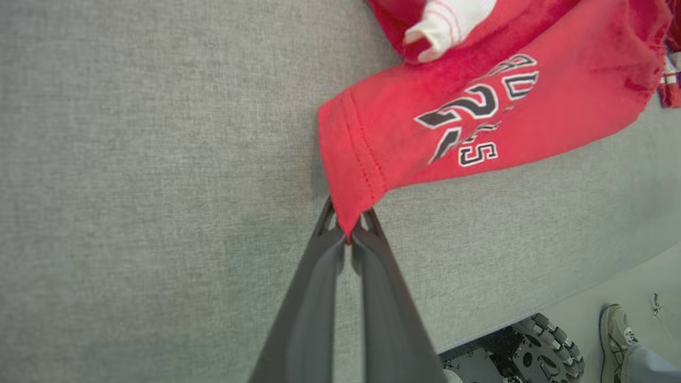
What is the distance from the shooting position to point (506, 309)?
0.189 m

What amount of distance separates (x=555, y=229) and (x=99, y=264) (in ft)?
0.947

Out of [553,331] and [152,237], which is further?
[553,331]

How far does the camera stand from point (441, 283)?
163 millimetres

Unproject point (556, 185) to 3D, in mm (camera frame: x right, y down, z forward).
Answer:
(173, 2, 203)

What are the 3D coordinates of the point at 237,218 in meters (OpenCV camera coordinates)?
(-0.048, 0.016, 0.121)

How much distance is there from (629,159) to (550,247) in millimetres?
162

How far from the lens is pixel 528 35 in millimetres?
155

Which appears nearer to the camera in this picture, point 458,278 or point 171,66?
point 171,66

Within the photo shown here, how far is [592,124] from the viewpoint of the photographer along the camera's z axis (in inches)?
7.46

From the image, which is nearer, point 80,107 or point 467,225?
point 80,107

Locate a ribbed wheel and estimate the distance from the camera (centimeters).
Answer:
(542, 346), 45.1 centimeters

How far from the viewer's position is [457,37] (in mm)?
103

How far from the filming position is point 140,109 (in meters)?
0.109

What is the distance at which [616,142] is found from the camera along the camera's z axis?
0.802ft

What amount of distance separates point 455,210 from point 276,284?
11.6 cm

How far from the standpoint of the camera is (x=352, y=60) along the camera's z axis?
14.5 cm

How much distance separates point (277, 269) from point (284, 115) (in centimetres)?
7.6
